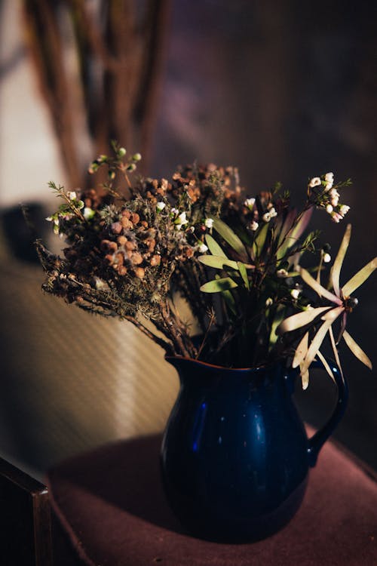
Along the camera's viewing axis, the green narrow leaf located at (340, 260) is 0.81 metres out.
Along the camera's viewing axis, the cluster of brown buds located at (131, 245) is 0.74 metres out.
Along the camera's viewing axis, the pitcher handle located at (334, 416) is 0.88 metres out.
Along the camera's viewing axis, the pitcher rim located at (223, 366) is 0.88 metres out.
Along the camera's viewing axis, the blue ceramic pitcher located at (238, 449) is 0.83 metres out.
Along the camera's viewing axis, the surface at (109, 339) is 1.25 metres out.
